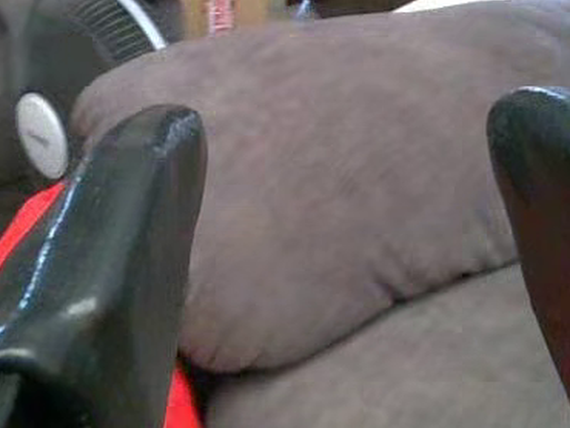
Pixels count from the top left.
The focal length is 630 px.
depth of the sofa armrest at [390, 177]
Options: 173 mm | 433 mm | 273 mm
433 mm
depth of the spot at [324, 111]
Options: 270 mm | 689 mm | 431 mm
431 mm
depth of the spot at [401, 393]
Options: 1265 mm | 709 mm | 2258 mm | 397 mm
397 mm
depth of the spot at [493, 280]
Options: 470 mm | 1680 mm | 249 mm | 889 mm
470 mm
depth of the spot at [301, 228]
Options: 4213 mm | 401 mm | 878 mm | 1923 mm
401 mm
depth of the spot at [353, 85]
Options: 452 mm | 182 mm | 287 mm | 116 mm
452 mm
